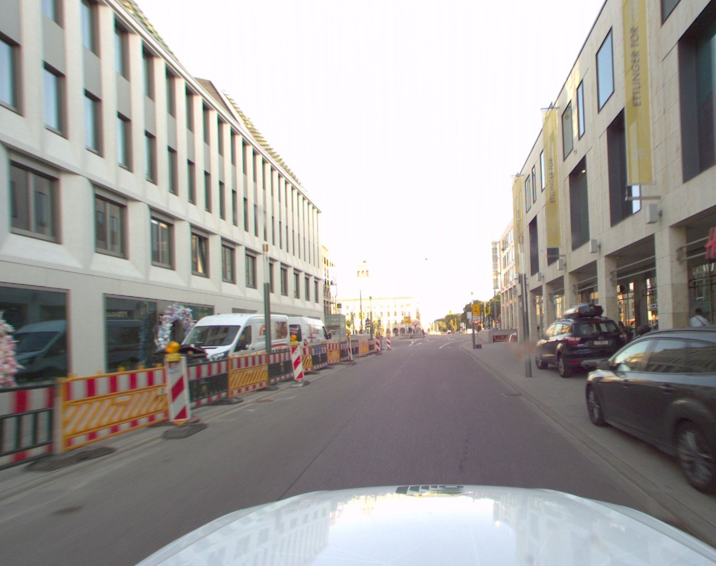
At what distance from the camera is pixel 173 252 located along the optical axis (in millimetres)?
19149

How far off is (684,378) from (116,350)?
19.8 metres

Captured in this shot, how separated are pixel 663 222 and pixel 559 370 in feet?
18.2

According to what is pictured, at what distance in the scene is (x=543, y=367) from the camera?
13.5 meters

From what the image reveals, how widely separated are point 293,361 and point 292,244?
793 inches

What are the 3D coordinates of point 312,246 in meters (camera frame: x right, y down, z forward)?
(-3.64, -2.94, 37.53)

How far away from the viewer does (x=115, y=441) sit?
702 cm

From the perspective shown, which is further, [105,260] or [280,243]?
[280,243]

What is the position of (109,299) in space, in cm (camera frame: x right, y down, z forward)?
(-805, 63, 1528)

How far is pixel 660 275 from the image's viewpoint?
1180cm

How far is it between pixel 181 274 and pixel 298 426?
13.9 metres

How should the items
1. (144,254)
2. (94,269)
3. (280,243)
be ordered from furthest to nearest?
(280,243) > (144,254) > (94,269)

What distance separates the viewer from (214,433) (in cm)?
715

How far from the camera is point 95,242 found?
1520cm

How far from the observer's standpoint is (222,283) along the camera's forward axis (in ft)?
74.3

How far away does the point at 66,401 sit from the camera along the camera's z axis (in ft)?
19.9

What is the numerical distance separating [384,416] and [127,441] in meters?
4.09

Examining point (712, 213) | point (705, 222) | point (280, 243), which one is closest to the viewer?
point (712, 213)

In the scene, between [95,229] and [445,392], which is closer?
[445,392]

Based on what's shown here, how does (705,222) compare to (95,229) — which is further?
(95,229)

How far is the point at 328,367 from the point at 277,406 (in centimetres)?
903

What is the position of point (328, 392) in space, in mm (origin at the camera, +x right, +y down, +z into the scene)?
(-759, 2928, 11256)

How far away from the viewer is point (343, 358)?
69.2 ft
